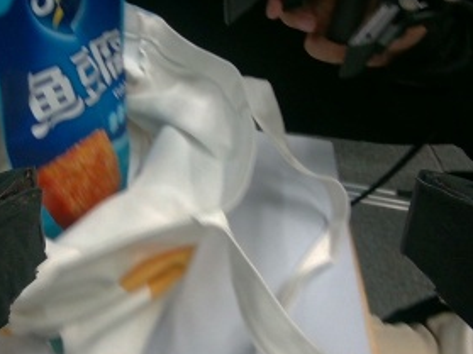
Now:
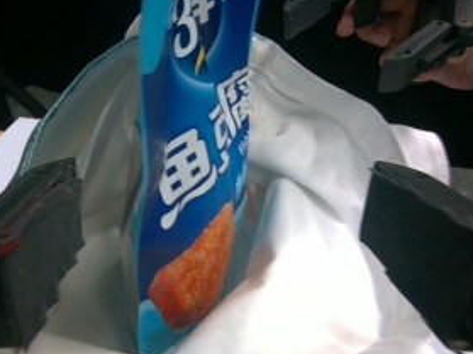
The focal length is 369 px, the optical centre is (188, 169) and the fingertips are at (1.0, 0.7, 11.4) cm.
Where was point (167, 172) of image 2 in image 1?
[36, 97]
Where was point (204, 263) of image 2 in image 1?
[82, 175]
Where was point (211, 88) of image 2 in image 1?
[72, 39]
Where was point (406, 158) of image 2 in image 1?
[249, 105]
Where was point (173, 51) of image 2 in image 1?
[31, 10]
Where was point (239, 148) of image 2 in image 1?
[114, 92]
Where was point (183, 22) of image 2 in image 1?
out of view
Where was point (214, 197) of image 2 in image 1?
[85, 123]
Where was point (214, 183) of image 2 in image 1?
[83, 112]
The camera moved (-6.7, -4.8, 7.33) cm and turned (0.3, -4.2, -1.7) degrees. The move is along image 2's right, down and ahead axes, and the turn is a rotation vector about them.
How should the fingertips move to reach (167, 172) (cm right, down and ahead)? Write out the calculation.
In image 1: (36, 97)
Lens distortion: small
Corrected for the turn = (36, 97) rotated by (-0.3, 4.2, 1.7) degrees = (69, 97)
Disparity in x = 69 - 167 = -98 px
Pixels from centre = 69 - 188 = -119 px
Depth = (focal length * move right - pixels from centre * move ahead) / disparity = (369 * (-6.7) - (-119) * 7.33) / (-98) = (-2472.3 - (-872.27)) / (-98) = -1600.03 / (-98) = 16.3 cm
Right of the camera = (x - centre x) * depth / focal length = (167 - 188) * 16.3 / 369 = -0.9 cm
Down from the camera = (y - centre y) * depth / focal length = (172 - 169) * 16.3 / 369 = 0.1 cm
From the fingertips = (right, down, depth) - fingertips = (-0.9, 0.1, 16.3) - (1.0, 0.7, 11.4) = (-1.9, -0.6, 4.9) cm
Would the fingertips close on that exact spot? no
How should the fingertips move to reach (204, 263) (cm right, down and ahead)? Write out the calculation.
In image 1: (82, 175)
Lens distortion: small
Corrected for the turn = (82, 175) rotated by (-0.3, 4.2, 1.7) degrees = (111, 174)
Disparity in x = 111 - 204 = -93 px
Pixels from centre = 111 - 188 = -77 px
Depth = (focal length * move right - pixels from centre * move ahead) / disparity = (369 * (-6.7) - (-77) * 7.33) / (-93) = (-2472.3 - (-564.41)) / (-93) = -1907.89 / (-93) = 20.5 cm
Right of the camera = (x - centre x) * depth / focal length = (204 - 188) * 20.5 / 369 = 0.9 cm
Down from the camera = (y - centre y) * depth / focal length = (263 - 169) * 20.5 / 369 = 5.2 cm
From the fingertips = (right, down, depth) - fingertips = (0.9, 5.2, 20.5) - (1.0, 0.7, 11.4) = (-0.1, 4.5, 9.1) cm
Would the fingertips close on that exact spot? no
